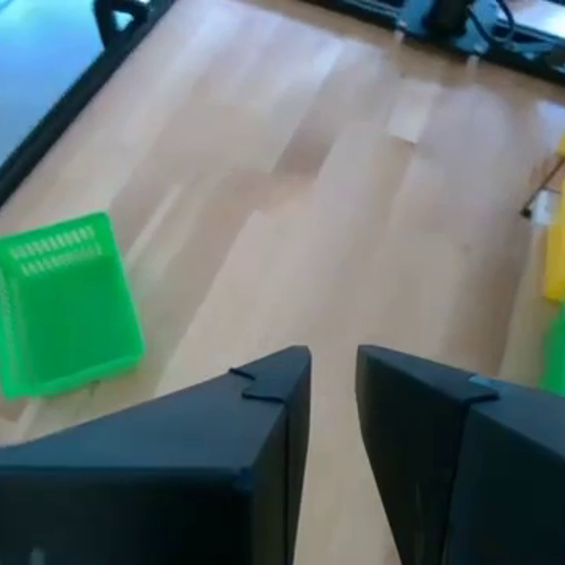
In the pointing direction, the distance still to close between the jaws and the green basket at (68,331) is 0.329 m.
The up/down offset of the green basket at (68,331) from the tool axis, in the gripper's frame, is 0.144 m down.
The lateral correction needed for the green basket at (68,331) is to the left.
